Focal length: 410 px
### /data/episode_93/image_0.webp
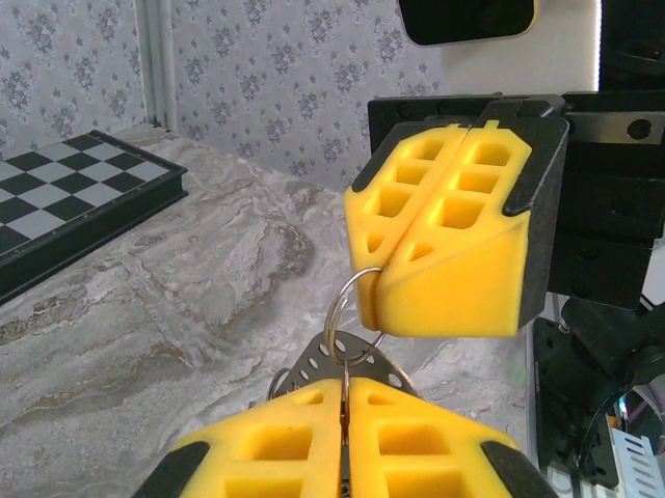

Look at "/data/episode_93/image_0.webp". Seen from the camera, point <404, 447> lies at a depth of 0.072 m.
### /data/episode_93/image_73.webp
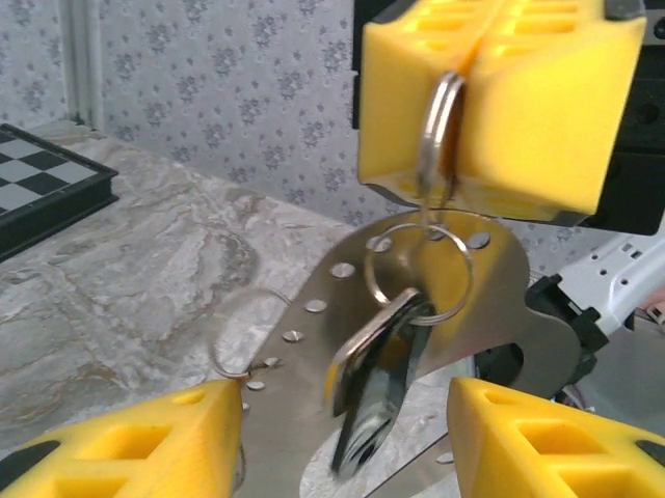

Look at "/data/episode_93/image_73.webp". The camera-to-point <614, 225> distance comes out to 0.124 m.
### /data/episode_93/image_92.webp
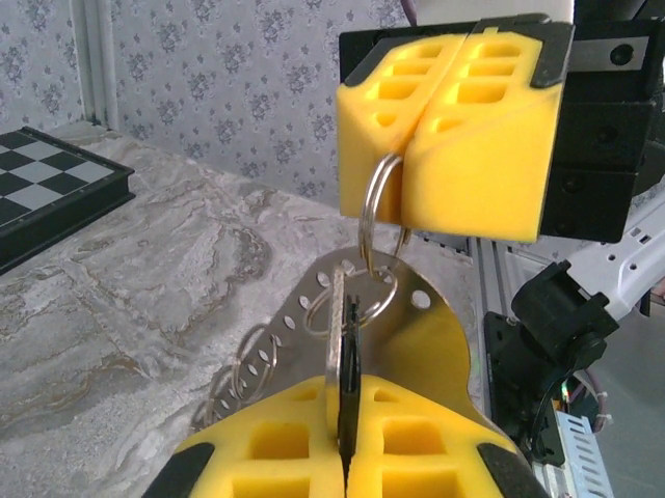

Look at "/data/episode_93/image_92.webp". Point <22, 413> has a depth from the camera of 0.318 m.
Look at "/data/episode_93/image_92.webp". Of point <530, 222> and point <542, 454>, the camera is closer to point <530, 222>.
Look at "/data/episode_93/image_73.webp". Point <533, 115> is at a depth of 0.064 m.
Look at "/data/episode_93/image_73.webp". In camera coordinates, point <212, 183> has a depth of 0.661 m.
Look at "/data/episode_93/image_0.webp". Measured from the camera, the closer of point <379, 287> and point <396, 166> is point <379, 287>.
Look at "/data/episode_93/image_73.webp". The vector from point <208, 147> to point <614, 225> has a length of 0.728 m.
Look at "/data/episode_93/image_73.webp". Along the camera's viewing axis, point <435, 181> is 0.066 m out.
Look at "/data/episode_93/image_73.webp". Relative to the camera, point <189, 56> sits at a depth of 0.673 m.
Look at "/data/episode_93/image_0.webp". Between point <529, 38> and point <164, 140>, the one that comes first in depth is point <529, 38>.
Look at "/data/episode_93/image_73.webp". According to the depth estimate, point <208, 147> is 0.751 m from the camera.
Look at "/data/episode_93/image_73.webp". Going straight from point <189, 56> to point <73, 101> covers 0.239 m.
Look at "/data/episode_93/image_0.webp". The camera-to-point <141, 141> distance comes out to 0.708 m.
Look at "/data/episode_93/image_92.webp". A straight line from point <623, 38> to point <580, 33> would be 0.012 m long.
